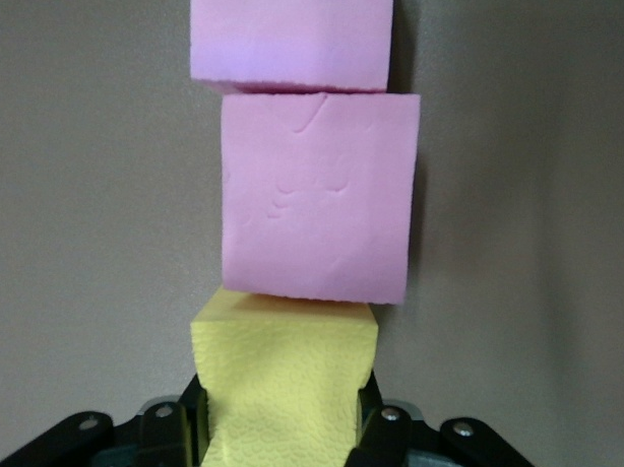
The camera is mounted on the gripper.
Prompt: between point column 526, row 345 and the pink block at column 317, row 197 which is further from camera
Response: point column 526, row 345

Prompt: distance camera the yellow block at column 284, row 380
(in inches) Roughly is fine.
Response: 5 inches

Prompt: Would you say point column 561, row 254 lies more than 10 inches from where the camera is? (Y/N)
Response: N

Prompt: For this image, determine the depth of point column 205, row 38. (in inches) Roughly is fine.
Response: 5 inches

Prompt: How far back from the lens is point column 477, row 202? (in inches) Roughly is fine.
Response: 7 inches

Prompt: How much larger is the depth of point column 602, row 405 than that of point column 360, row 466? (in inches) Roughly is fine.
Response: 4 inches

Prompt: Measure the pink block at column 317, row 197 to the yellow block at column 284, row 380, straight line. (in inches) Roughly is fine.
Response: 2 inches

